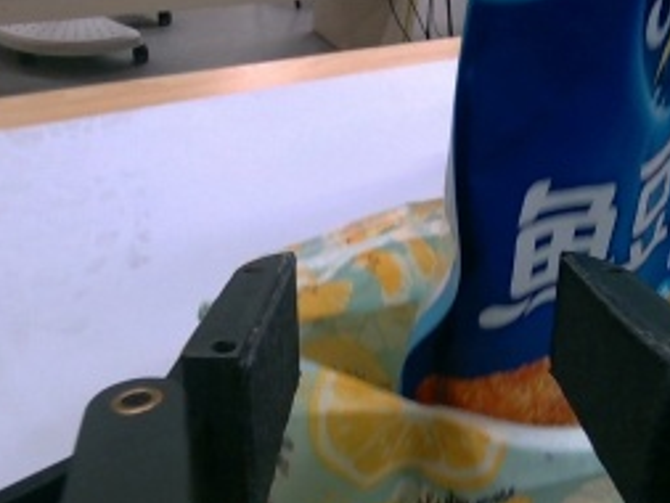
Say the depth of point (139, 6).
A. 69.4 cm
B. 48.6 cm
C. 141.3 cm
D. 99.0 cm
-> C.
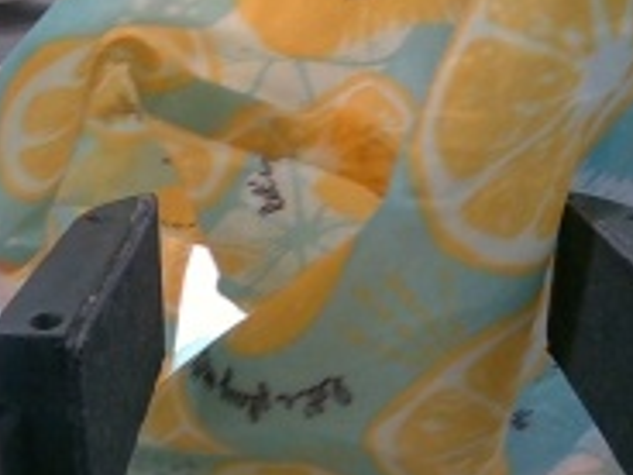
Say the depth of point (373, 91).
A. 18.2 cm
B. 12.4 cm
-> B.
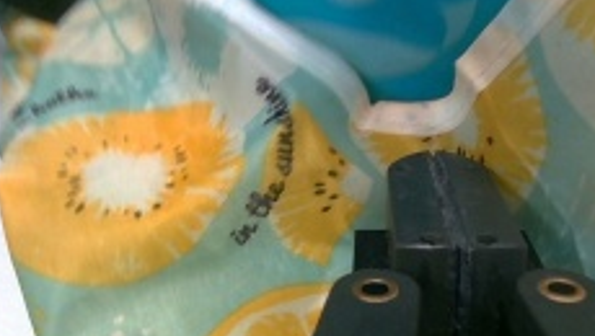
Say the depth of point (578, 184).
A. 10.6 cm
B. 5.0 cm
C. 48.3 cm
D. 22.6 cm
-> A.
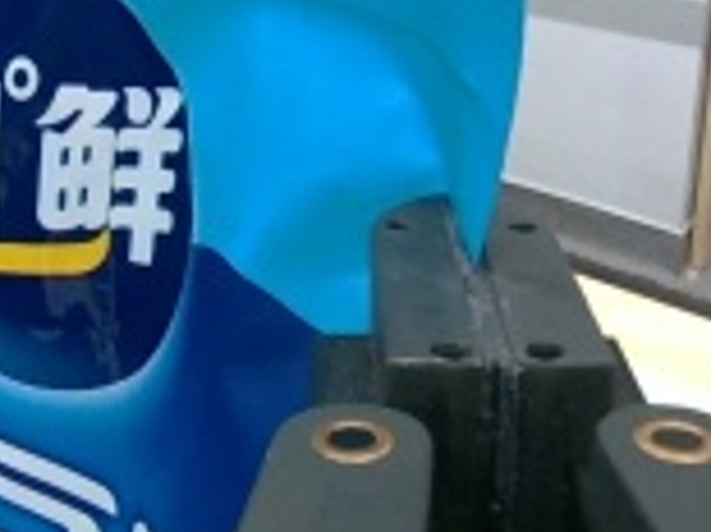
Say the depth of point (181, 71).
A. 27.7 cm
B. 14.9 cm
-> B.
